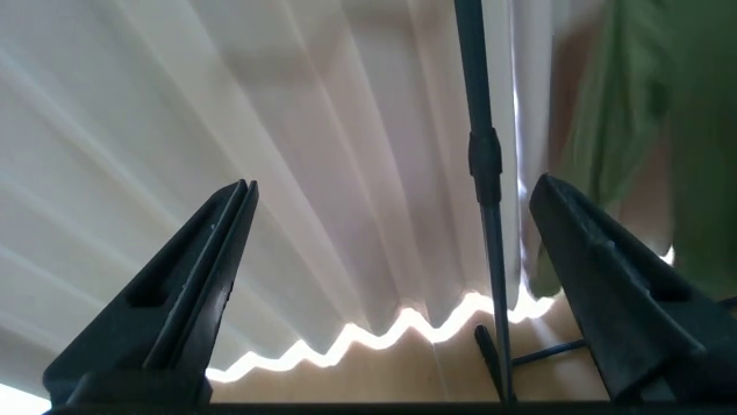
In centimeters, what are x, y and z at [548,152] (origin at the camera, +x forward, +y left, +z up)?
(71.3, -33.7, 10.3)

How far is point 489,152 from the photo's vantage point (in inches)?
13.96

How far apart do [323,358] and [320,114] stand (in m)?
0.841

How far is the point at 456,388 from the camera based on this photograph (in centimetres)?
103.2

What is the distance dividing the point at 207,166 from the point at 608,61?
0.689 meters

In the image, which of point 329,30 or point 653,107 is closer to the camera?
point 329,30

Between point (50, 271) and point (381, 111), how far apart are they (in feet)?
2.507

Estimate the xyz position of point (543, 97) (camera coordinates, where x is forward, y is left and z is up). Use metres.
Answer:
(0.615, -0.283, 0.179)

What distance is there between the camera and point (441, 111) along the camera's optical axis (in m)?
0.654

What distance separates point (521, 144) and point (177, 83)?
579 millimetres

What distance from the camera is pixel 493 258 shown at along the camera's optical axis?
489mm

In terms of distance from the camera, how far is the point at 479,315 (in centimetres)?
113.5

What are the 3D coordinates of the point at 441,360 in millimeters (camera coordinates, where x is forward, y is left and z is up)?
(1089, -208, -442)

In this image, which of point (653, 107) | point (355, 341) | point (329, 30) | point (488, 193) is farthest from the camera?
point (355, 341)

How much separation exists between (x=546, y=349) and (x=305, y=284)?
683mm

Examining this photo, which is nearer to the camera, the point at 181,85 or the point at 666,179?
the point at 181,85

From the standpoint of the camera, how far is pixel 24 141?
1.854 ft

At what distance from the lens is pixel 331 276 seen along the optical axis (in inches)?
35.77

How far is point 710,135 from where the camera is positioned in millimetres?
719

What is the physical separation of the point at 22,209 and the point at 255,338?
2.069 feet

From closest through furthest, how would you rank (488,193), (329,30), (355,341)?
(488,193)
(329,30)
(355,341)

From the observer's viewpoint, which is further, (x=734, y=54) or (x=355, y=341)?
(x=355, y=341)

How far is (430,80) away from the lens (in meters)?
0.611
